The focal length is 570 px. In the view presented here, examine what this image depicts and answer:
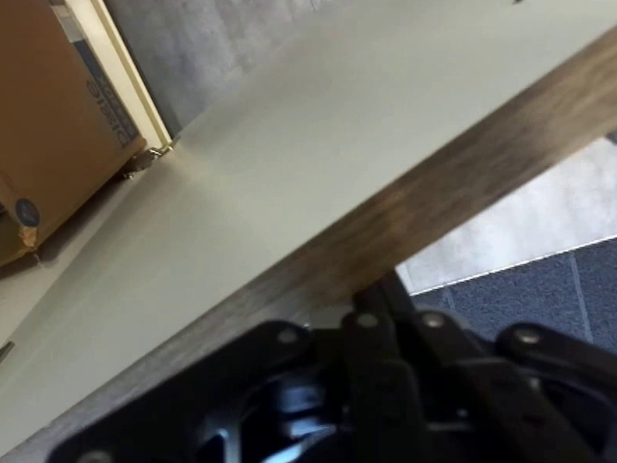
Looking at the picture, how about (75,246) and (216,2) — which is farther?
(216,2)

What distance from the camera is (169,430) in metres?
0.090

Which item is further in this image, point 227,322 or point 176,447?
point 227,322

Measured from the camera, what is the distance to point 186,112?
0.994 metres

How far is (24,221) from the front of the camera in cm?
50.4

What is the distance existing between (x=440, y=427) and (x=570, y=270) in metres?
1.137

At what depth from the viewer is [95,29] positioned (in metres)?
0.770

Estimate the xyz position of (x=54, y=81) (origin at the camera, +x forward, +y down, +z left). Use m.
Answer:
(0.643, -0.175, 0.295)

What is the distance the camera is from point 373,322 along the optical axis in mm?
128

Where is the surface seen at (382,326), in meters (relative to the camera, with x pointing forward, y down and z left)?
(0.127, 0.021, -0.016)

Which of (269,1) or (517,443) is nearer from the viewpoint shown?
(517,443)

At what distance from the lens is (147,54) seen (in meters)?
0.953

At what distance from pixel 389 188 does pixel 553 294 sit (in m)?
1.128

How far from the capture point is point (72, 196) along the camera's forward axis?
59.6cm

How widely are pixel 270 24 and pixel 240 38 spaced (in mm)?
55

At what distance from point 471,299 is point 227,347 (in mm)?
1121

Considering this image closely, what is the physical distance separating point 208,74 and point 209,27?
0.249ft

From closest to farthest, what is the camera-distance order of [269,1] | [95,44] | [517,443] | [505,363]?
1. [517,443]
2. [505,363]
3. [95,44]
4. [269,1]

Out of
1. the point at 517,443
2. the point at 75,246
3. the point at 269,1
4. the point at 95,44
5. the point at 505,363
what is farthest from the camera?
the point at 269,1

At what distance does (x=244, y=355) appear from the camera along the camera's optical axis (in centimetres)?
11.2

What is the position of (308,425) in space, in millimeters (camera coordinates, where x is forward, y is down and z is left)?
(126, 43, 0)

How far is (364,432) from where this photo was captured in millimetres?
86

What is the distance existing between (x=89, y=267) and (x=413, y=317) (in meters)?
0.339
